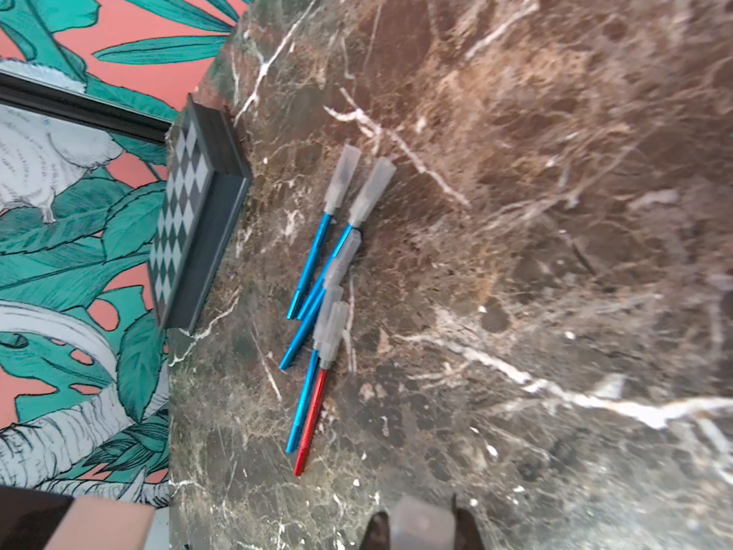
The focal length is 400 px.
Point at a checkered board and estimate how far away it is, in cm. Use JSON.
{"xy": [208, 182], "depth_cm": 39.2}
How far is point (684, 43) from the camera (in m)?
0.14
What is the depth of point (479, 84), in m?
0.21
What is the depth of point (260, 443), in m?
0.38
